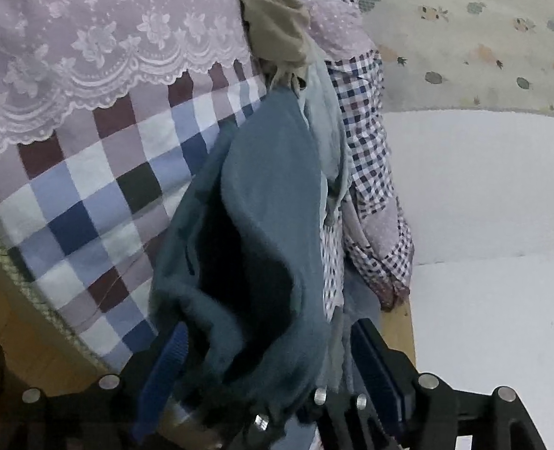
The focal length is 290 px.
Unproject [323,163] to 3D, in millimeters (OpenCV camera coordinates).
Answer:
(100, -132, 610)

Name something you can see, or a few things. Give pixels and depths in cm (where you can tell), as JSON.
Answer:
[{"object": "checked shirt", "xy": [367, 133], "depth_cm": 100.6}, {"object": "checked sheet", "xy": [93, 204], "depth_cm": 14.3}, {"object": "khaki garment", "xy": [277, 20], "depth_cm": 24.1}, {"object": "teal-blue garment", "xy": [263, 204]}, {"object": "purple lace cover", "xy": [60, 15]}, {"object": "fruit-patterned mat", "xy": [471, 15]}]

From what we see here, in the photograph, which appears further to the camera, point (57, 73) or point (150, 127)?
point (150, 127)

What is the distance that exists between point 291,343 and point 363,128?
0.994 m

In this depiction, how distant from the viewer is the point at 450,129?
1.336 metres

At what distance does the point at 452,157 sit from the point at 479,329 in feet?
3.347

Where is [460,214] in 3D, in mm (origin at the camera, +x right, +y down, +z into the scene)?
(1180, -91, 1605)

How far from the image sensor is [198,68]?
18.6 cm

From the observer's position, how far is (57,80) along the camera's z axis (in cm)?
10.6

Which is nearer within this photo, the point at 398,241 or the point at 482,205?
the point at 398,241

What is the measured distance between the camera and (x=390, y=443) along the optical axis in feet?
0.424

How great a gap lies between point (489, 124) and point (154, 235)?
177.0cm

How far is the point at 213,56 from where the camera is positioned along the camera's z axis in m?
0.202

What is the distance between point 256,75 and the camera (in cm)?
28.7

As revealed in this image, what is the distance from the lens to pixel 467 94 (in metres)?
1.200

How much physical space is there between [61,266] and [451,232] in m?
2.026

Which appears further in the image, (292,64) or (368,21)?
(368,21)

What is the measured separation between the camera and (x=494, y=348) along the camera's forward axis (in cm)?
120.6
